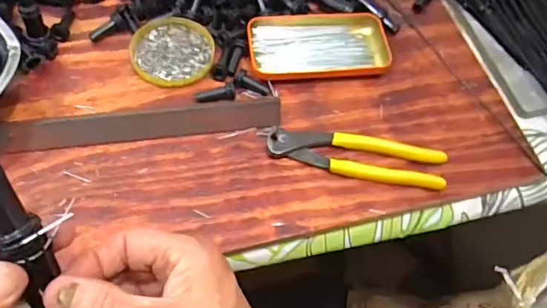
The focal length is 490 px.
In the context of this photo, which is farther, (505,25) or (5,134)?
(505,25)

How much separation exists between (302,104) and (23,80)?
0.914ft

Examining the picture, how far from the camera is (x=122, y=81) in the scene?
49.7cm

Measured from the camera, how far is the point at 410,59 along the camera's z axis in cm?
53.8

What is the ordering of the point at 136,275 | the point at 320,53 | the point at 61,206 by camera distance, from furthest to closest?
the point at 320,53, the point at 61,206, the point at 136,275

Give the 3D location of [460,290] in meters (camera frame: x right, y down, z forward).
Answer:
(0.409, 0.299, 1.065)

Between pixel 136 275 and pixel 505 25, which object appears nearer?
pixel 136 275

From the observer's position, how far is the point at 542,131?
0.522m

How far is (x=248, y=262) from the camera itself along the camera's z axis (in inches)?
16.91

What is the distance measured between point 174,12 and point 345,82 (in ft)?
0.650

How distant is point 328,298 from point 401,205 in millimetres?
794

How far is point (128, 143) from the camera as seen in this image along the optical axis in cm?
45.1

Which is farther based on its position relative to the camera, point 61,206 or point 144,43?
point 144,43

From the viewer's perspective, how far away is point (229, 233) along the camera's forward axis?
41.4 centimetres

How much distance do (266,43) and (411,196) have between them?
0.218m

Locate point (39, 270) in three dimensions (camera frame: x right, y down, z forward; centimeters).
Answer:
(-11.4, 5.7, 23.6)

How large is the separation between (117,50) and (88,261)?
0.312 metres

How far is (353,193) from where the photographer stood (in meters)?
0.443

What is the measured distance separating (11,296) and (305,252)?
266 mm

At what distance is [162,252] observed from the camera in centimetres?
25.9

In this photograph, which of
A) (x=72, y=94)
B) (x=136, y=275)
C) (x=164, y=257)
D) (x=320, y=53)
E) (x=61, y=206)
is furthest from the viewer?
(x=320, y=53)

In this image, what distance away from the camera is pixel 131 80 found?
1.632 ft

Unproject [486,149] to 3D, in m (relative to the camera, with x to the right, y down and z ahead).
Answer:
(0.208, -0.004, 0.478)
